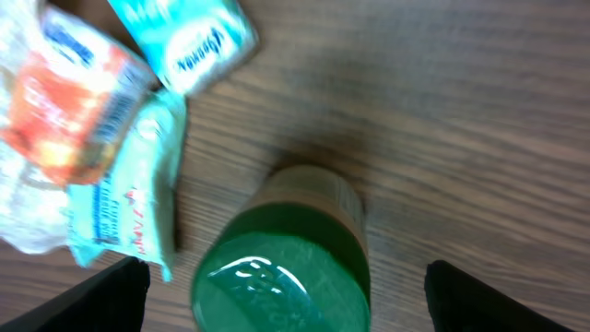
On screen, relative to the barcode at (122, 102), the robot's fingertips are lower.
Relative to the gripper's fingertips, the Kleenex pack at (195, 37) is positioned 4.6 cm left, 6.7 cm up and 8.1 cm forward.
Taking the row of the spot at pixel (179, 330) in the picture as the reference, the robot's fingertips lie above it.
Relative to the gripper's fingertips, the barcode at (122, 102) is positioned 8.6 cm left, 3.7 cm up and 7.6 cm forward.
